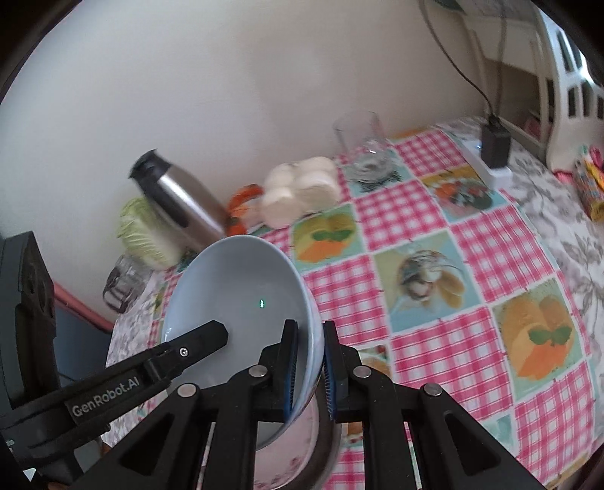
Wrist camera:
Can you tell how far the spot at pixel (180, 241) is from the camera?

About 54.7cm from the camera.

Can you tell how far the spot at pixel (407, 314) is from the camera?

About 24.7cm from the camera.

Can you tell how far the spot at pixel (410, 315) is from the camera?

About 24.6cm from the camera.

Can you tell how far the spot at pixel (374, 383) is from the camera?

About 6.9cm from the camera.

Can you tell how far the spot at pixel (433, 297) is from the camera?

About 24.1cm from the camera.

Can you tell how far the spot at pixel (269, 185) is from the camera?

About 40.9cm from the camera.

